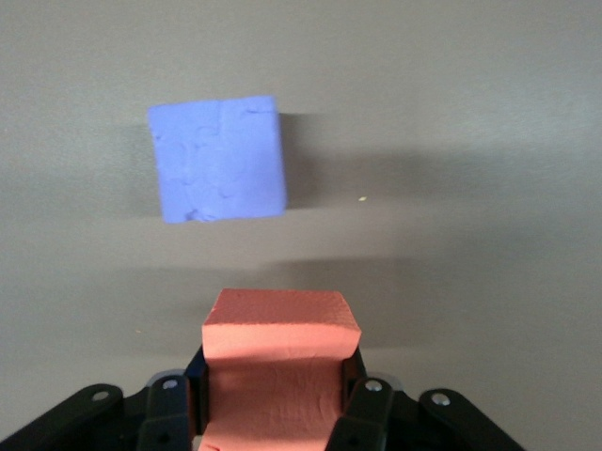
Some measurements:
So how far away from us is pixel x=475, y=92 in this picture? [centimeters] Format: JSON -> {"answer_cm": 23.1}
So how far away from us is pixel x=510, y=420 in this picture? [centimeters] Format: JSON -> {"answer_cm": 27.6}
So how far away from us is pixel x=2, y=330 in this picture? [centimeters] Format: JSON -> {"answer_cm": 25.5}
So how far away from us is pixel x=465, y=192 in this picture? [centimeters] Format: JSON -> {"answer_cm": 24.3}
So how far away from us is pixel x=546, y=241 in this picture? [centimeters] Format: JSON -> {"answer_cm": 25.0}
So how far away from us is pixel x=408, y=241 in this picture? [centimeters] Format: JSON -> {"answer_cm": 24.9}
